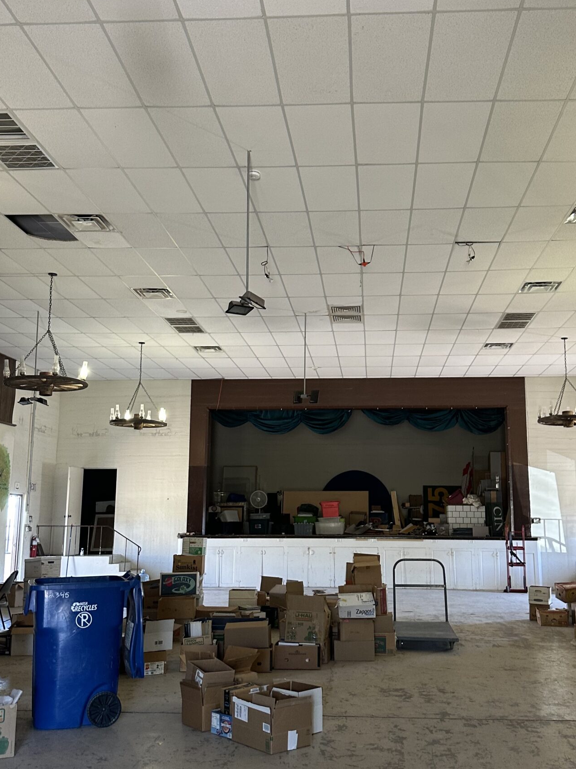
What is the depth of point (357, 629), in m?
7.863
